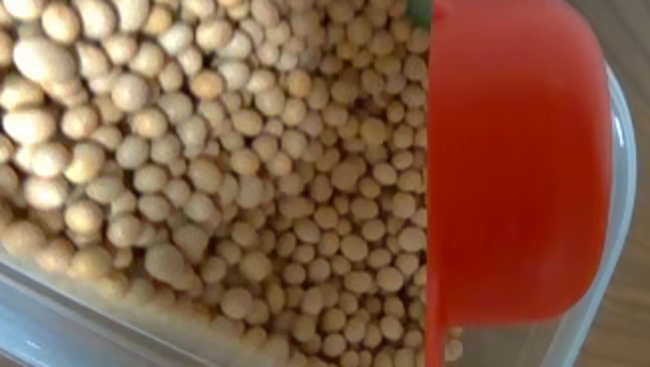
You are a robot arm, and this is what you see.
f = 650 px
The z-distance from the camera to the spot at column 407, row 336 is 171 millimeters.
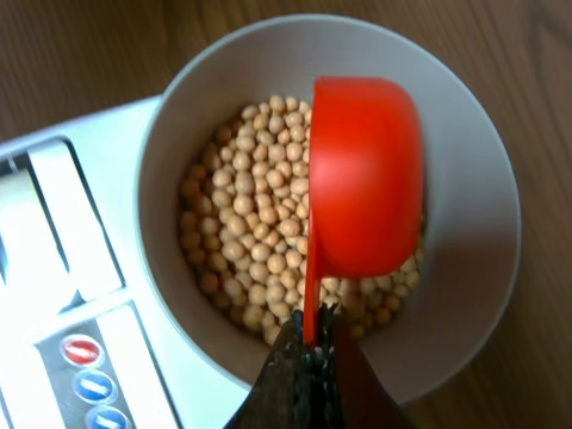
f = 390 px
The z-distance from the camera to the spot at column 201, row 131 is 134 millimeters.
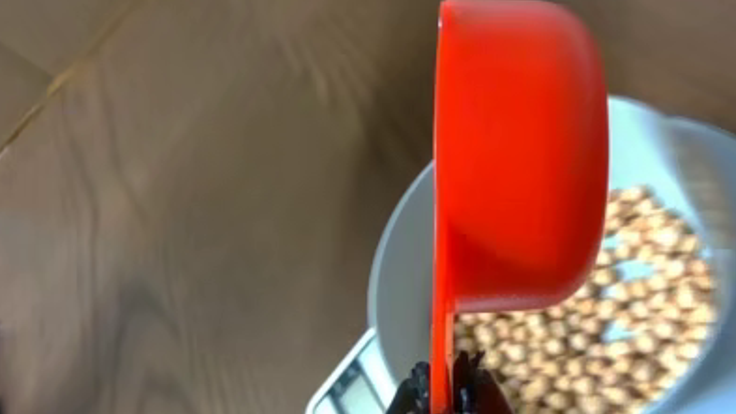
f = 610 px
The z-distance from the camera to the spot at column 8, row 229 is 722 millimeters.
